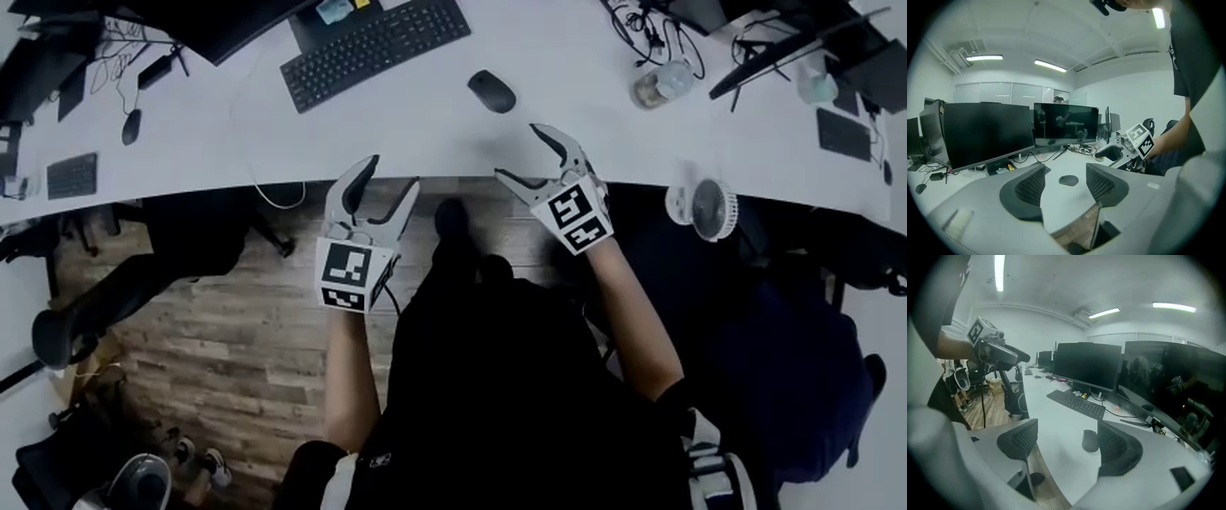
Q1. The spot at (1041,386) is further than the mouse at pixel (1090,440) by how much? No need to be exact.
A1. Approximately 518 mm.

Q2. Are the camera and the spot at (1035,332) less than 1000 mm apart?
A2. No

Q3. Please report the distance between the lens and the spot at (1084,447). No need to be exact.
A3. Depth: 225 mm.

